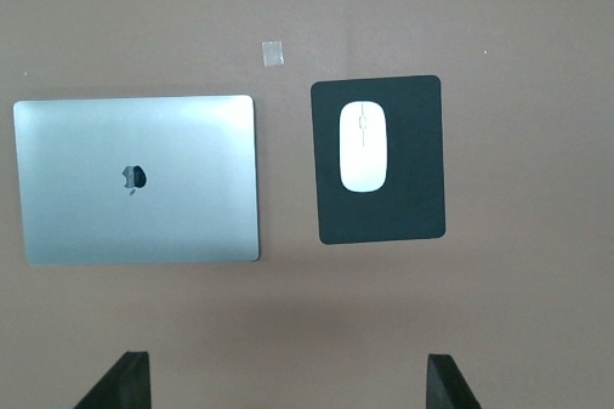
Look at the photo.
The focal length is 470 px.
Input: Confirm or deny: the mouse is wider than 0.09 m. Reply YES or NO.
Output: NO
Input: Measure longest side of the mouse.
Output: 0.115 m
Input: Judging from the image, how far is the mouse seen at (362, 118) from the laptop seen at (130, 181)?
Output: 0.303 m
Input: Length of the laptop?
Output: 0.300 m
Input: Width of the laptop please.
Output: 0.208 m
